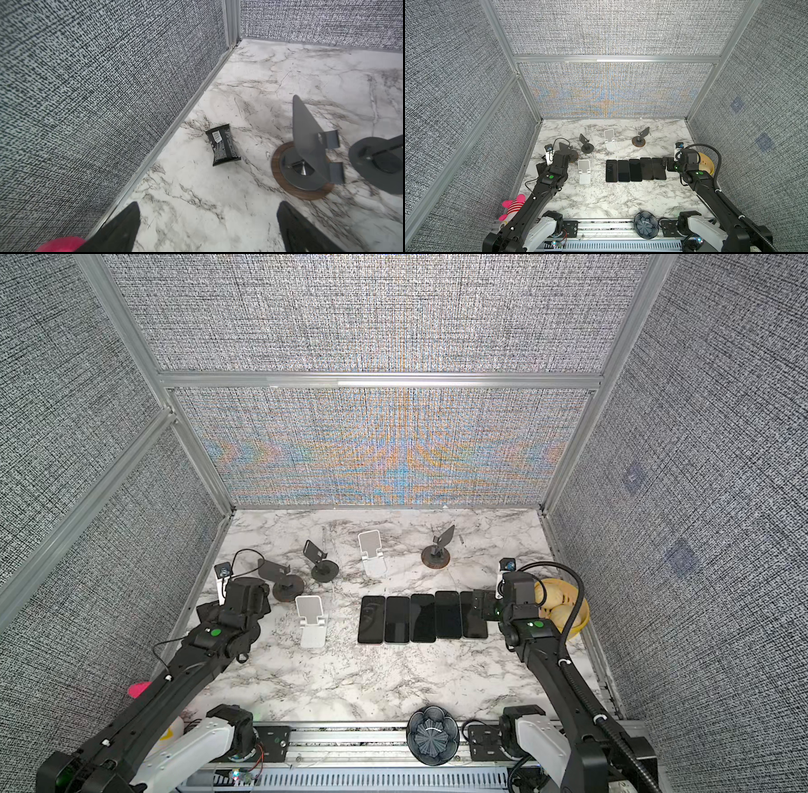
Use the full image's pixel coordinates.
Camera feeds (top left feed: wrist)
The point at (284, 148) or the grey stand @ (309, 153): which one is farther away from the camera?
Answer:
point at (284, 148)
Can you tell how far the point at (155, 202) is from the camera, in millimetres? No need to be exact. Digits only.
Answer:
272
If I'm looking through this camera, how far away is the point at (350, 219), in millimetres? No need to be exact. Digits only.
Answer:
199
